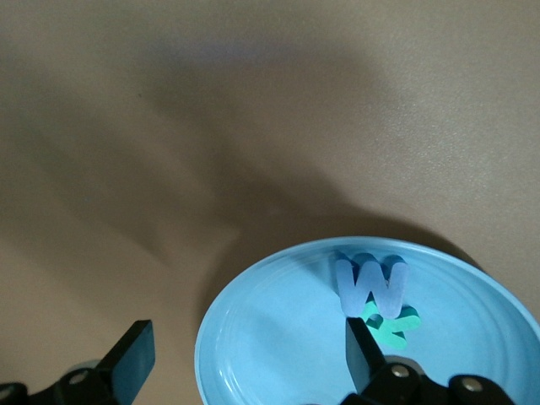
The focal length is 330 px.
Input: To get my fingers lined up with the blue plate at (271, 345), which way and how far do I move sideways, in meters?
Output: 0.011 m right.
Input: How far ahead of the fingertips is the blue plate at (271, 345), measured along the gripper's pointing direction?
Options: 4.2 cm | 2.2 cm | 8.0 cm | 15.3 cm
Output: 4.2 cm
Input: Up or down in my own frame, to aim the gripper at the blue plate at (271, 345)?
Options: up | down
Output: down
